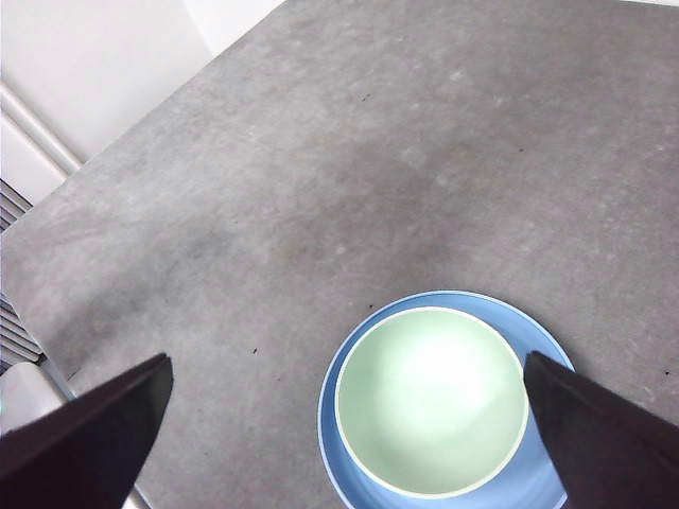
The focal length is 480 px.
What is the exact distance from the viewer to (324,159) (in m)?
0.605

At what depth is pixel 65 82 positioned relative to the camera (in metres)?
1.233

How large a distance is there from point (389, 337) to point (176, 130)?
0.520 m

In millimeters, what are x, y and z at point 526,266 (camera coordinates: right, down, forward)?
(163, 13, 439)

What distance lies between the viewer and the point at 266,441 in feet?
1.353

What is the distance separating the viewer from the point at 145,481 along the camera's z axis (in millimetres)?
421

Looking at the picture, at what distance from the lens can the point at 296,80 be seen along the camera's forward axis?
727 millimetres

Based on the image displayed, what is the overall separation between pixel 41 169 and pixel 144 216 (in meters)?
0.926

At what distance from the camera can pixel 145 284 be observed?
0.561m

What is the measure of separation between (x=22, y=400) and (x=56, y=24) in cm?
100.7

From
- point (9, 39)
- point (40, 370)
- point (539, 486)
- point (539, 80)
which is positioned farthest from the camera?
point (9, 39)

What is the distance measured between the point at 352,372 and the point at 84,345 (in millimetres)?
336

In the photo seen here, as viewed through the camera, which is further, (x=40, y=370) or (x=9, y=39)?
(x=9, y=39)

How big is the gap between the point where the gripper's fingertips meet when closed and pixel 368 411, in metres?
0.270

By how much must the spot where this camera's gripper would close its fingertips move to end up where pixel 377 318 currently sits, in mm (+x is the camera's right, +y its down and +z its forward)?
(25, 29, 304)

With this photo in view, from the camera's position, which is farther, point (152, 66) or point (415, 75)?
point (152, 66)

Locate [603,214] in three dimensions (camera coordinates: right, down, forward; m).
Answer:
(0.238, -0.036, 0.448)

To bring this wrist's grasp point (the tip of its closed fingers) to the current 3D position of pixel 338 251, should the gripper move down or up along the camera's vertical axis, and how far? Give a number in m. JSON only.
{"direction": "up", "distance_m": 0.031}

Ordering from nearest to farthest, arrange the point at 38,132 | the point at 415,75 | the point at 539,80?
the point at 539,80
the point at 415,75
the point at 38,132

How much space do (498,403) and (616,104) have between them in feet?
1.185

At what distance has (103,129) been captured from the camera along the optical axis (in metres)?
1.354

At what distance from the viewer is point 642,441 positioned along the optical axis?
3.12 inches

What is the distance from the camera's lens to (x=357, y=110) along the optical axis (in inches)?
25.28

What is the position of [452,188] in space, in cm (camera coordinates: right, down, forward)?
(11.3, -7.0, 51.8)

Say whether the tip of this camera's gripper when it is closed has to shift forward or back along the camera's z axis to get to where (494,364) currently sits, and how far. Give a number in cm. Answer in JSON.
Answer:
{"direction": "forward", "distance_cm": 26.0}

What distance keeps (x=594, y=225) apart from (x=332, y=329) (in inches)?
10.32

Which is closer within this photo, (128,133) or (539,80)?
(539,80)
